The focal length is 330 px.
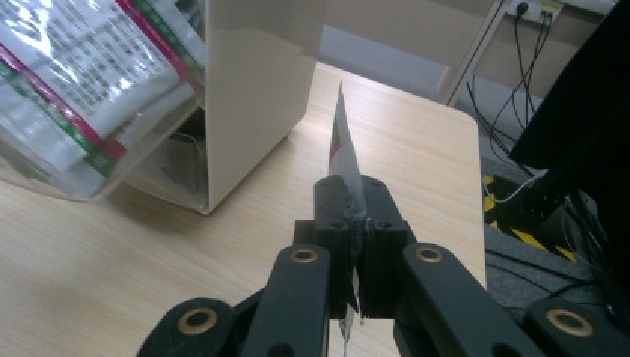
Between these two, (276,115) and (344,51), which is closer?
(276,115)

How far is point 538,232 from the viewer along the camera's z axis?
128.9 cm

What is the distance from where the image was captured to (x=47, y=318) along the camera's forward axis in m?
0.178

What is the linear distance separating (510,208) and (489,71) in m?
0.598

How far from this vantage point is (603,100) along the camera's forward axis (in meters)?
1.054

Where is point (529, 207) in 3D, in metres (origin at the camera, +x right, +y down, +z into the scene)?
(0.855, 0.114, 1.292)

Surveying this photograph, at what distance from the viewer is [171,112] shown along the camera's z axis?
14.5cm

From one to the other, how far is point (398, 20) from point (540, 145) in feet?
2.532

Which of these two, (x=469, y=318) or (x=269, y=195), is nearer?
(x=469, y=318)

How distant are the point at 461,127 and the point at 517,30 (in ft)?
3.879

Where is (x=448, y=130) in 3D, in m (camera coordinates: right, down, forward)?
(0.166, -0.060, 0.408)

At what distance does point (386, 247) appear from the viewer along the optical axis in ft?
0.256

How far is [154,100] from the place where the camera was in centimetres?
13.4

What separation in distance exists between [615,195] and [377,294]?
1.495m

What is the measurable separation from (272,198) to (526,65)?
4.887ft

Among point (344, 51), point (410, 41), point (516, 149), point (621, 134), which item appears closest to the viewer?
point (621, 134)

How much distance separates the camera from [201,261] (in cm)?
21.9

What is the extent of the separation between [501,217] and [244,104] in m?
1.399

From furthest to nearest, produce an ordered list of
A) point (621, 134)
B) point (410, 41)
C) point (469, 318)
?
point (410, 41)
point (621, 134)
point (469, 318)

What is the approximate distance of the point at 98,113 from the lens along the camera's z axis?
0.115m

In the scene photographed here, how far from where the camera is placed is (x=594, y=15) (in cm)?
118.8

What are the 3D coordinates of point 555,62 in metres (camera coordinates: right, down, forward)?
(0.971, -0.469, 1.312)

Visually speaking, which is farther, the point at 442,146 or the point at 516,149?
the point at 516,149
